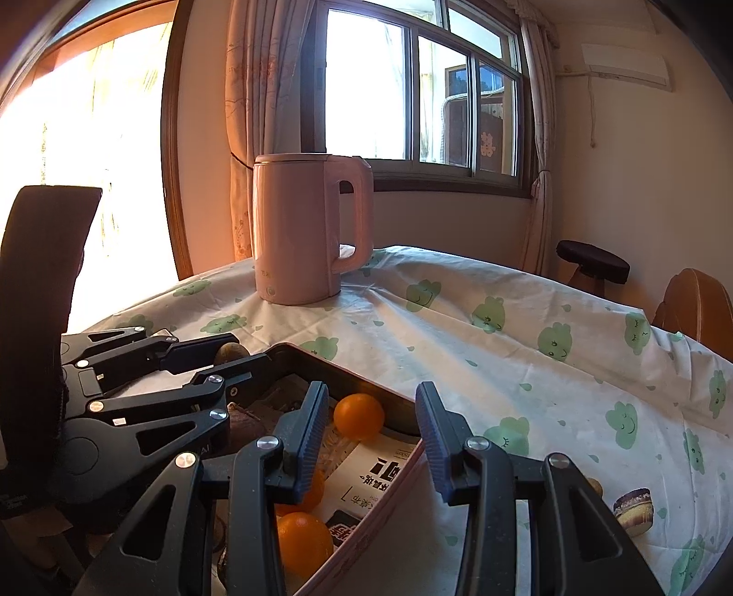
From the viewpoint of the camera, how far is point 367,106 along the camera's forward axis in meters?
1.07

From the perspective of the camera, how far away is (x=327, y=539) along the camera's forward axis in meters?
0.11

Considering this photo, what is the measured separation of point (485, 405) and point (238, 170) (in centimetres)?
97.4

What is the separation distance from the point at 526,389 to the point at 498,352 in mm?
60

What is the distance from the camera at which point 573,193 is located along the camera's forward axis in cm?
171.0

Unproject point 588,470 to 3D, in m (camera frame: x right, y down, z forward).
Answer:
(0.175, 0.124, 0.147)

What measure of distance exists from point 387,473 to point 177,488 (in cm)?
14.7

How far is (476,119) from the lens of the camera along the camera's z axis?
53.21 inches

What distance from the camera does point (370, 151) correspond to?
3.906 ft

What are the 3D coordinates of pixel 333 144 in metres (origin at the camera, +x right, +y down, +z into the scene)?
(-0.161, -0.757, 1.072)

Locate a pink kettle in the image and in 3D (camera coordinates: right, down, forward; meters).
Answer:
(312, 225), at (-0.077, -0.120, 0.355)

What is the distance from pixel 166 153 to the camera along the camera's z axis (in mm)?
672

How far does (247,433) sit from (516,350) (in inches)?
10.96

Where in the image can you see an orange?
(358,416)

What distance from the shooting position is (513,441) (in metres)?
0.19

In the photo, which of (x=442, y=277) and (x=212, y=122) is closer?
(x=442, y=277)

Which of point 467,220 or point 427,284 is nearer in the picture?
point 427,284

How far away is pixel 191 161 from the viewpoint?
731 mm

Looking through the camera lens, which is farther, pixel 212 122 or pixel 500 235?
pixel 500 235

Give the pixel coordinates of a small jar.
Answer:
(635, 504)

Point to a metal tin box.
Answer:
(403, 463)
